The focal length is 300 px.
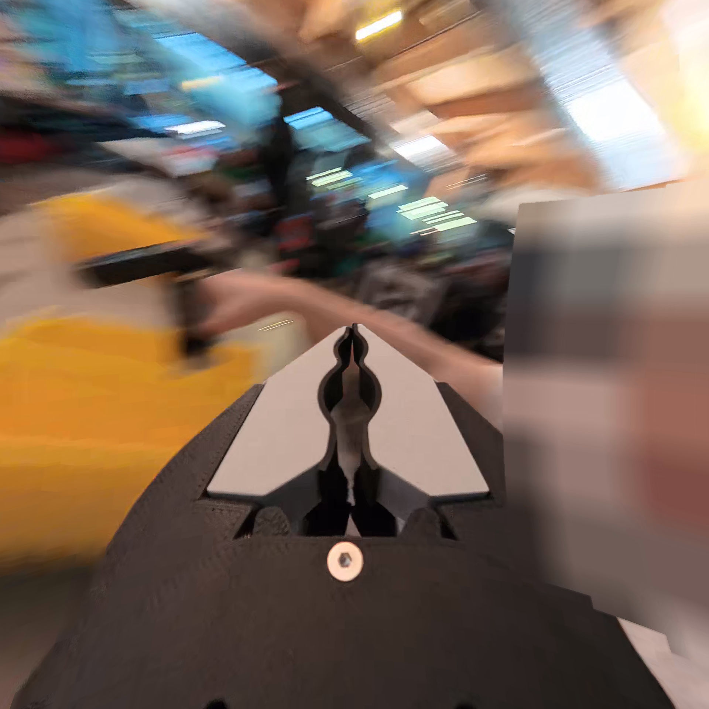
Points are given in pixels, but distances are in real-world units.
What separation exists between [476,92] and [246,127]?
350.0cm

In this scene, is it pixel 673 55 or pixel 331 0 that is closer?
pixel 673 55

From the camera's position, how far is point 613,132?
2.737 metres

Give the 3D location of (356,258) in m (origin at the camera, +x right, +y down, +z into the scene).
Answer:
(0.035, -1.391, 4.301)

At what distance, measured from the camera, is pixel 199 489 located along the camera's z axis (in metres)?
0.066

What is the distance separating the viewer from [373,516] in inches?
16.11

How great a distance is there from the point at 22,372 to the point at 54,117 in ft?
16.903

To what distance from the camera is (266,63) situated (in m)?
4.510

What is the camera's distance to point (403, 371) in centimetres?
10.1

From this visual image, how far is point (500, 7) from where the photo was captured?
2.024 m

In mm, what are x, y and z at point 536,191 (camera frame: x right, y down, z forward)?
(2580, -2307, 4219)

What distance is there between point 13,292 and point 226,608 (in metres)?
0.770

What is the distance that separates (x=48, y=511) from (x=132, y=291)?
601 mm

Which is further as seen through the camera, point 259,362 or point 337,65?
point 337,65

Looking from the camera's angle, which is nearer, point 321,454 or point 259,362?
point 321,454

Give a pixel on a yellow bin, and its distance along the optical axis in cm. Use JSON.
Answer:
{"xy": [96, 403], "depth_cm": 39.0}

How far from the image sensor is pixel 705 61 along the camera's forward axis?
6.770 feet

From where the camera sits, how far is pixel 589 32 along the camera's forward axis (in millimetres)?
2071
